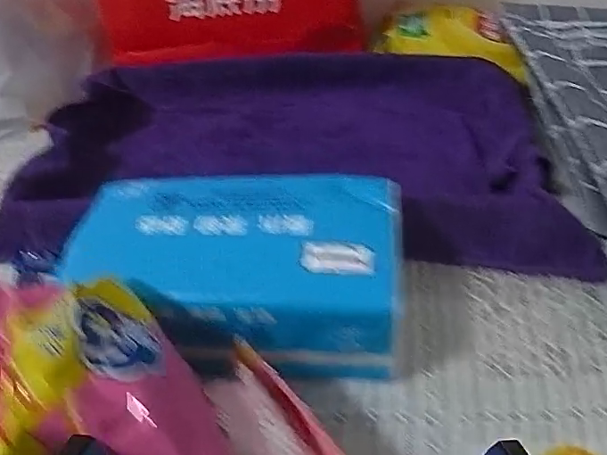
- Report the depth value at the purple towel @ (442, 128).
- It's roughly 38.2 centimetres from the lens.
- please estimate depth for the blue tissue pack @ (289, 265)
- Estimated at 22.3 centimetres.
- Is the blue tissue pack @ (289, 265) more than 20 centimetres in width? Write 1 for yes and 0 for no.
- 0
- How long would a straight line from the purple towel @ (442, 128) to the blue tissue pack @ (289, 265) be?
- 22.5 centimetres
